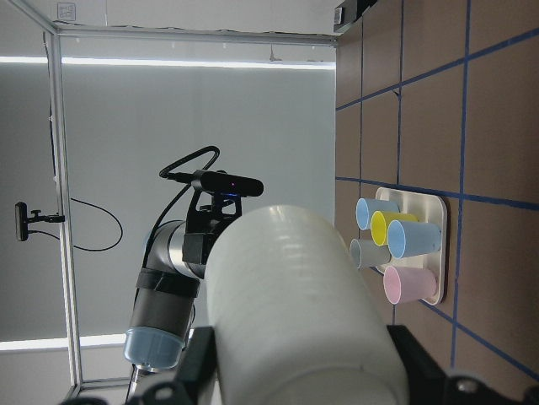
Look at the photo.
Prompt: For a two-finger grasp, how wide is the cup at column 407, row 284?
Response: I'd estimate 6.6 centimeters.

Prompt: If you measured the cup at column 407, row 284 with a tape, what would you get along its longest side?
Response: Maybe 10.6 centimeters.

